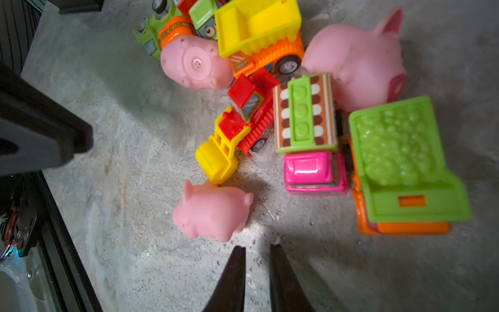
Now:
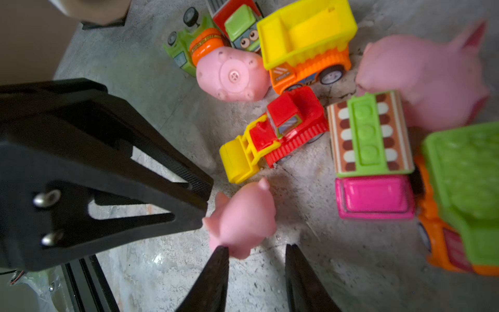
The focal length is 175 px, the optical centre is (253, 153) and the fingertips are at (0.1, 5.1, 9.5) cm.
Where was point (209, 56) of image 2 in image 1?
[172, 44]
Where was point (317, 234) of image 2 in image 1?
[272, 214]
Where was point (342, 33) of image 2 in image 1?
[289, 23]
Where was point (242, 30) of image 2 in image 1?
[206, 19]
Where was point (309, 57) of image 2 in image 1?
[262, 46]
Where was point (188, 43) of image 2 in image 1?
[157, 30]
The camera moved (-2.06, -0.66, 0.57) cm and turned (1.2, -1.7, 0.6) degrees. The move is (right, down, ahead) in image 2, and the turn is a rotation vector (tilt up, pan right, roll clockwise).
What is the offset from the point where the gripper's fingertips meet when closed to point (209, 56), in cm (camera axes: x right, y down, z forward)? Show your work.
In image 1: (172, 44)
Lens distortion: small
Without the rotation = (172, 44) rotated by (-1.2, 1.7, -0.6) degrees = (178, 51)
Shift in x = 178 - 209 = -31 px
Pixels from centre = 178 - 253 = -75 px
Depth = (focal length * move right - pixels from centre * move ahead) / shift = (175 * (-2.06) - (-75) * 0.57) / (-31) = (-360.5 - (-42.75)) / (-31) = -317.75 / (-31) = 10.2 cm
Right of the camera ~ -2.6 cm
Down from the camera ~ -5.3 cm
Offset = (right, down, depth) - fingertips = (-2.6, -5.3, 10.2) - (0.1, 5.1, 9.5) = (-2.7, -10.4, 0.7) cm
Would the fingertips close on that exact spot? no
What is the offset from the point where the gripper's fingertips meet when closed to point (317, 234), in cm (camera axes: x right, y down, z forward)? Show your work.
In image 1: (272, 214)
Lens distortion: small
Without the rotation = (272, 214) rotated by (-1.2, 1.7, -0.6) degrees = (278, 218)
Shift in x = 278 - 317 = -39 px
Pixels from centre = 278 - 253 = 25 px
Depth = (focal length * move right - pixels from centre * move ahead) / shift = (175 * (-2.06) - 25 * 0.57) / (-39) = (-360.5 - 14.25) / (-39) = -374.75 / (-39) = 9.6 cm
Right of the camera ~ 3.5 cm
Down from the camera ~ 4.1 cm
Offset = (right, down, depth) - fingertips = (3.5, 4.1, 9.6) - (0.1, 5.1, 9.5) = (3.4, -1.0, 0.1) cm
Would the fingertips close on that exact spot? maybe
